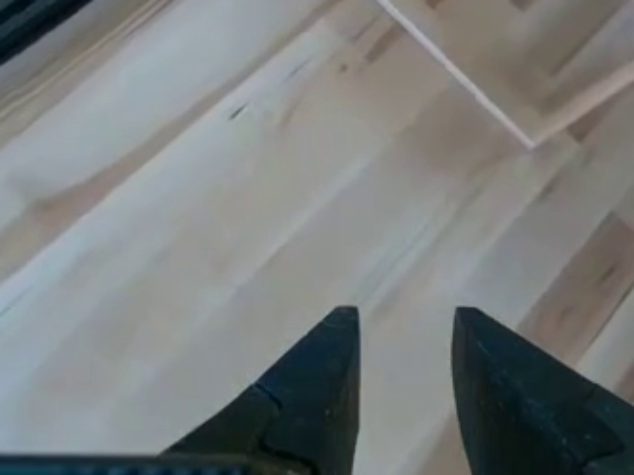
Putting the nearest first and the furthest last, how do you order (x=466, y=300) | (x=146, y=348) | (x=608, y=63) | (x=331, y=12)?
(x=146, y=348) → (x=466, y=300) → (x=331, y=12) → (x=608, y=63)

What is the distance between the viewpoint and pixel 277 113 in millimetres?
377

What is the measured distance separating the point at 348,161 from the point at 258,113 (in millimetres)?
61

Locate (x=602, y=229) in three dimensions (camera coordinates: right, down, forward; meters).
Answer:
(0.188, -0.005, 0.394)

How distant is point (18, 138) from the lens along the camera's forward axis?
0.35m

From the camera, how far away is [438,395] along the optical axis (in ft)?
1.17

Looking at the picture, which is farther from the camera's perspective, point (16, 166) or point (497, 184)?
point (497, 184)

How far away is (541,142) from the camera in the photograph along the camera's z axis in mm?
384

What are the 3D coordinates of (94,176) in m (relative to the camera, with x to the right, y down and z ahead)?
(-0.123, -0.034, 0.352)

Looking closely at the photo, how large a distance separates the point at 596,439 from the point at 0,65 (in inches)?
14.91

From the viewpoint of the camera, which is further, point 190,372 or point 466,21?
point 466,21

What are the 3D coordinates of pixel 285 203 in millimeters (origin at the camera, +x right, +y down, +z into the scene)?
(-18, -20, 366)

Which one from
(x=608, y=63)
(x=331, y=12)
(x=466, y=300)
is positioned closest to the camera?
(x=466, y=300)

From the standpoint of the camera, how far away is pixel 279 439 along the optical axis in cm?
6.1

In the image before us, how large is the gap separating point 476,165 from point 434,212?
4.4 cm

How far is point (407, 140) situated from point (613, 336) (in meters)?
0.18

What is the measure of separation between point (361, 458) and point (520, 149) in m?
0.22

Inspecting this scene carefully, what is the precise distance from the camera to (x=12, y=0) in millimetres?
350

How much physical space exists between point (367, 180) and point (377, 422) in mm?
142

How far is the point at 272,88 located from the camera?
1.245ft

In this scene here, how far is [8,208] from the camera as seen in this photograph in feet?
1.12

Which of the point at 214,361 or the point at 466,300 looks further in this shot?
the point at 466,300

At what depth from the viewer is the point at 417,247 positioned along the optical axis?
37.2 centimetres
